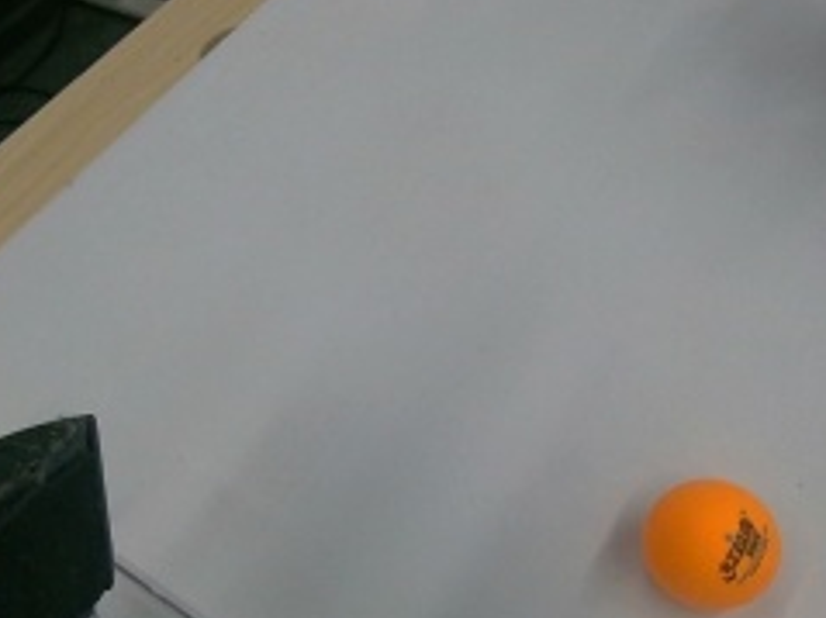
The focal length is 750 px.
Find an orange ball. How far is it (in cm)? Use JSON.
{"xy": [710, 533], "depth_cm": 21.9}
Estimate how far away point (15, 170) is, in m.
0.449
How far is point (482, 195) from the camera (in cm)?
35.6
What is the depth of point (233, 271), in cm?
35.1
